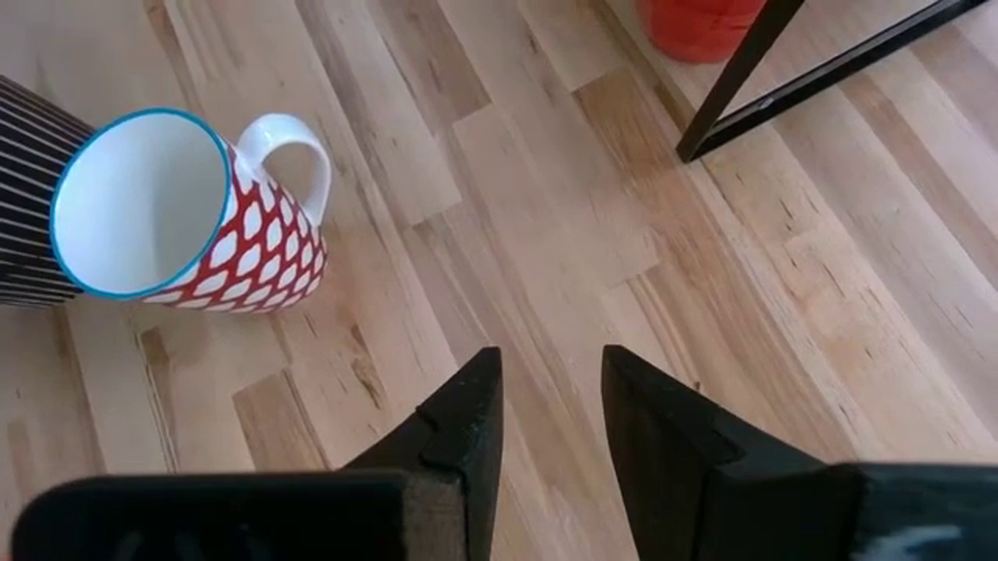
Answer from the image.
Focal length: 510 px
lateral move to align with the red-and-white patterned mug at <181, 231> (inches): left by 6.8
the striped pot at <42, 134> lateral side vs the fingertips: left
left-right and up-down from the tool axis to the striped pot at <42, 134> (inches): left by 10.6 / up by 1.4
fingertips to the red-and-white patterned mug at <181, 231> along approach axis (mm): 146
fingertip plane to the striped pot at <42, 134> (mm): 191
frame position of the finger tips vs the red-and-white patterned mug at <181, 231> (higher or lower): lower
